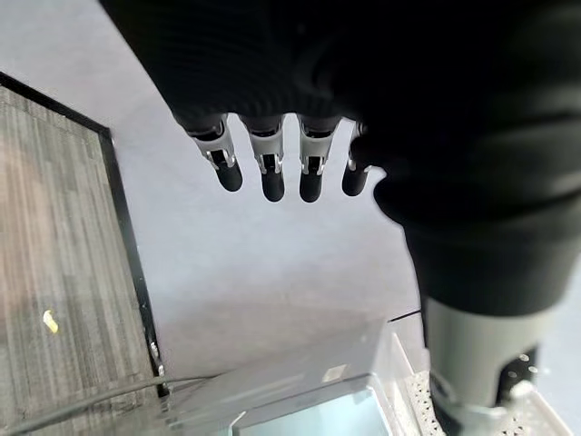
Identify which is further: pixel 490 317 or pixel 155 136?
pixel 155 136

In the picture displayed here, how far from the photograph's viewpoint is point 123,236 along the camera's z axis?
91.3 centimetres

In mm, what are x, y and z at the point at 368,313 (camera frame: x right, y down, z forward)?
(180, 201, 714)

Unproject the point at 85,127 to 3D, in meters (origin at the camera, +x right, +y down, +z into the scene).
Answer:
(-0.728, -0.368, 0.980)

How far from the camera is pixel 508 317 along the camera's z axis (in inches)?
2.53

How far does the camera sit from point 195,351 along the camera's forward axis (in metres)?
0.821

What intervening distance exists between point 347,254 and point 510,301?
69.0 centimetres

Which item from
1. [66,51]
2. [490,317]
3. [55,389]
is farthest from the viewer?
[66,51]

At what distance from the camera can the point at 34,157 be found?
793 mm

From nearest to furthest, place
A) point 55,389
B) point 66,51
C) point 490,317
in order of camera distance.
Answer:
point 490,317 < point 55,389 < point 66,51

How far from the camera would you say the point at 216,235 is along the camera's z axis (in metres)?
0.846

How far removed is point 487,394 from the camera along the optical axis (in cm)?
7.5

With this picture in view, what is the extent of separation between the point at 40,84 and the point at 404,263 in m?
1.229

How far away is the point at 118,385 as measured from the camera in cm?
74.2

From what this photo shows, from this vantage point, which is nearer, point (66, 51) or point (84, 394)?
point (84, 394)

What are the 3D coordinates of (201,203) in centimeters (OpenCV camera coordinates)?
(-29.2, -9.6, 87.2)

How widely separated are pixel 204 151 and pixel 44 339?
804 mm

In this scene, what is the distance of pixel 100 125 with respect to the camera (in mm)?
1004

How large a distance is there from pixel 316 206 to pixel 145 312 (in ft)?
1.987

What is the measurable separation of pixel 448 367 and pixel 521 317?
2.3cm

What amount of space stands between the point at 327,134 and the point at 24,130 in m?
1.069

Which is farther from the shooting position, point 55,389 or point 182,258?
point 182,258

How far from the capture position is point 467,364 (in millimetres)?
74
